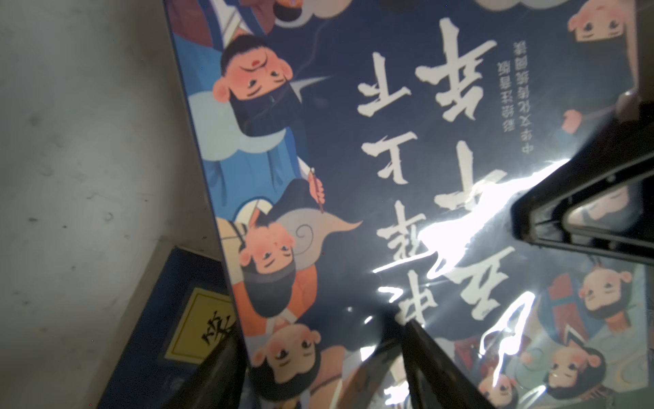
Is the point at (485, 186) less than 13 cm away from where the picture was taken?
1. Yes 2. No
1.
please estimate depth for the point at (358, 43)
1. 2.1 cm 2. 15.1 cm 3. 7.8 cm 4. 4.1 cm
3.
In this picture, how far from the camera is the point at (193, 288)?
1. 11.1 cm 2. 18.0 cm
1.
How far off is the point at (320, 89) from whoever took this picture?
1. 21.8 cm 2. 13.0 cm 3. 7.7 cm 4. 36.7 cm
3.
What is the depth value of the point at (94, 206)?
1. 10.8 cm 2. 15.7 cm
1.
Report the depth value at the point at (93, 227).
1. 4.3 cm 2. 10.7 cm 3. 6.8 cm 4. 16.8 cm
2.
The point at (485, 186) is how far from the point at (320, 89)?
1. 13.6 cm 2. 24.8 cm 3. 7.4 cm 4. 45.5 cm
3.
